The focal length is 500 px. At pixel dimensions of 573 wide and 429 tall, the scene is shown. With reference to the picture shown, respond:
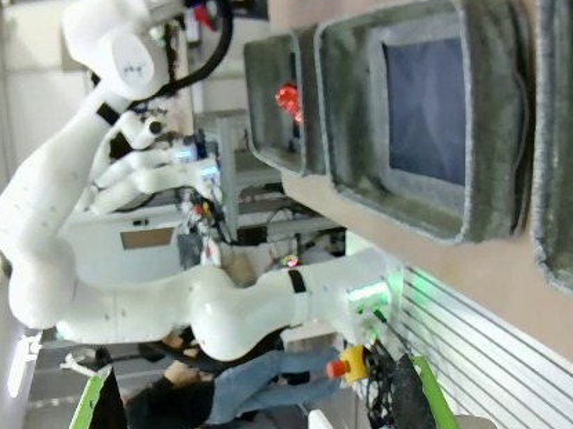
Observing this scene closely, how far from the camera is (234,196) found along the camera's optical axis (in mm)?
2274

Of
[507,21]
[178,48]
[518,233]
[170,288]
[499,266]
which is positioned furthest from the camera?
[178,48]

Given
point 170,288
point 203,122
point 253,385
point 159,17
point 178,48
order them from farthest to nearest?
point 253,385
point 203,122
point 178,48
point 170,288
point 159,17

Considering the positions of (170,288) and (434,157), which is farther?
(170,288)

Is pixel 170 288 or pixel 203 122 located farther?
pixel 203 122

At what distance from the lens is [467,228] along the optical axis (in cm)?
40.8

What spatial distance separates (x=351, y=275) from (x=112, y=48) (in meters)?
0.60

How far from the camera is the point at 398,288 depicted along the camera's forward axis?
0.95 metres

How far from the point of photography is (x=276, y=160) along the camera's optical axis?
869 mm

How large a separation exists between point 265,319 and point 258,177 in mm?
1526

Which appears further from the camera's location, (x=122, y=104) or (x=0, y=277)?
(x=0, y=277)

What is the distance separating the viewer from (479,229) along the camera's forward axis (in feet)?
1.37

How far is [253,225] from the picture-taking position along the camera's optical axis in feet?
8.24

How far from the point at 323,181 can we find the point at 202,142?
163.5 centimetres

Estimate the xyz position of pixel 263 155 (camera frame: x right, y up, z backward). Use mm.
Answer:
(-43, 110, -935)

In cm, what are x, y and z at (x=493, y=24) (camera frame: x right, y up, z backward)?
(17.5, 16.0, -37.9)

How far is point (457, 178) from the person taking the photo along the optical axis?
52.3 cm

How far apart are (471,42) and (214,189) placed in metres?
2.03

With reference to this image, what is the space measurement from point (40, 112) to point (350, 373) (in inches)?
231.43

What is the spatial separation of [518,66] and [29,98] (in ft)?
21.00

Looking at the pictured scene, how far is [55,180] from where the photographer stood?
670mm

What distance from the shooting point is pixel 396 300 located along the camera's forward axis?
0.96 meters

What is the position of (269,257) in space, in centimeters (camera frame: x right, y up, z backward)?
(-8.7, -22.6, -267.2)
